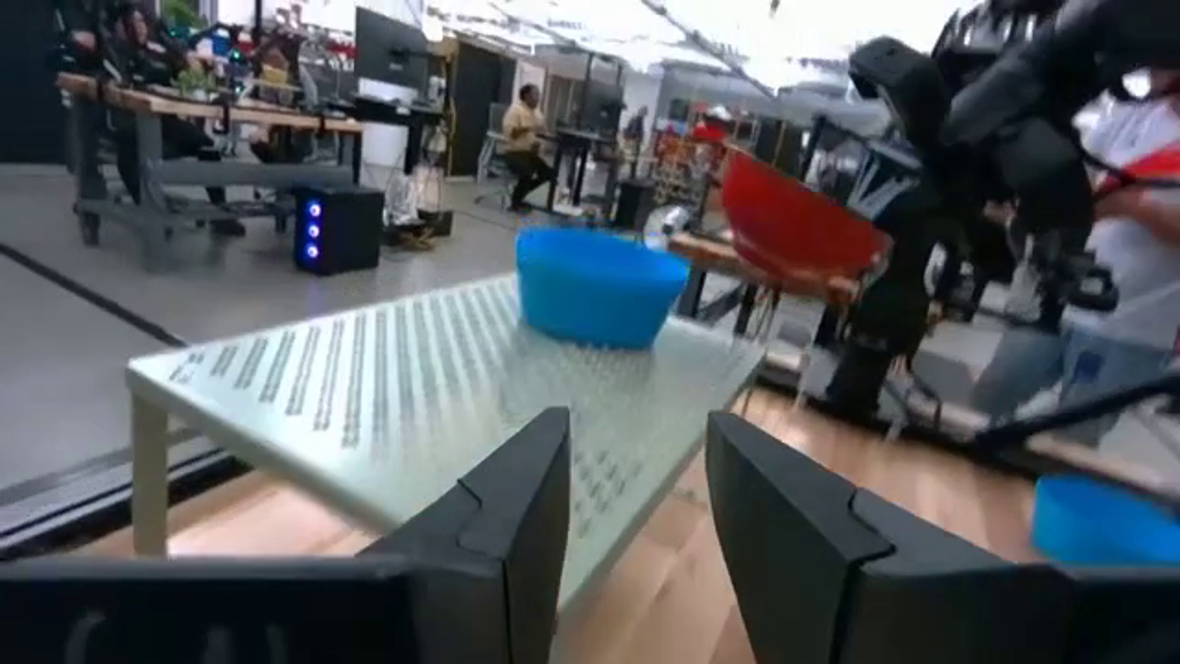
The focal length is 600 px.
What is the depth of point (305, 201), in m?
3.386
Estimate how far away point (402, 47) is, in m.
4.006
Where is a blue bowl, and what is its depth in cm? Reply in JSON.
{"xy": [600, 284], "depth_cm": 35.6}
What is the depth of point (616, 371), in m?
0.354
